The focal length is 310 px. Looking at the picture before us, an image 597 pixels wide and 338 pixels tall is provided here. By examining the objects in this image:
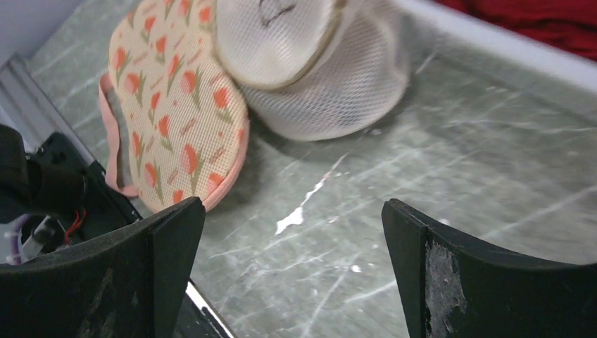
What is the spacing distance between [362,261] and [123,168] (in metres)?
0.32

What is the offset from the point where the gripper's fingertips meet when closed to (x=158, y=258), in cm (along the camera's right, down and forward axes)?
(-4.4, 1.2, -4.5)

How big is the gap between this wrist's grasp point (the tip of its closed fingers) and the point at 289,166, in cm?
19.1

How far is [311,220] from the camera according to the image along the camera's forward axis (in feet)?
1.05

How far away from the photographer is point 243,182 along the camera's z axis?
1.142 ft

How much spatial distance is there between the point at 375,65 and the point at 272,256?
0.702 ft

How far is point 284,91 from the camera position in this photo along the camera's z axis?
10.99 inches

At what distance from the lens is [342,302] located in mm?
293

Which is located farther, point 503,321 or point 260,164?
point 260,164

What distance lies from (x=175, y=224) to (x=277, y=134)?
243 millimetres

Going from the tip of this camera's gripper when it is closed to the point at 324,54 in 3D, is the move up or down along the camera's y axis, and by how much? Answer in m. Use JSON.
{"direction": "up", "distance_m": 0.108}

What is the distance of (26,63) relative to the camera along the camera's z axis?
0.49 metres

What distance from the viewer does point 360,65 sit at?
27.3cm

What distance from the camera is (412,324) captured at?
10.9 centimetres

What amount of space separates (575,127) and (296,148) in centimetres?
26.9

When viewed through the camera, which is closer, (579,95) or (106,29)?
(579,95)

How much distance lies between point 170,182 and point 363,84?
0.718 ft

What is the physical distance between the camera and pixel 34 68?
0.48 meters

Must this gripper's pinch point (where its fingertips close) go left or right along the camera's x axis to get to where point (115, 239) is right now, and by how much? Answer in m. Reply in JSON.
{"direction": "left", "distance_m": 0.052}

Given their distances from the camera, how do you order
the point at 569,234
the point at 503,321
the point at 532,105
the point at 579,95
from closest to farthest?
the point at 503,321 < the point at 579,95 < the point at 569,234 < the point at 532,105

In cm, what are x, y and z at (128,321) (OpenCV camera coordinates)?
(-5.0, 4.4, 8.7)

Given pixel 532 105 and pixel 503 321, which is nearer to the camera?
pixel 503 321

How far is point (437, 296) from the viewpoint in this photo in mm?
88

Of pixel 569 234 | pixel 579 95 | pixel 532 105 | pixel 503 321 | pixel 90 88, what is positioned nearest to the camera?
pixel 503 321

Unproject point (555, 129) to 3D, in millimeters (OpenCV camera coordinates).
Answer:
(237, -35, 284)

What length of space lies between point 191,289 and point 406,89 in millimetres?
318

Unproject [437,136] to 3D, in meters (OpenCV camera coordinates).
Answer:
(0.135, -0.031, 0.309)
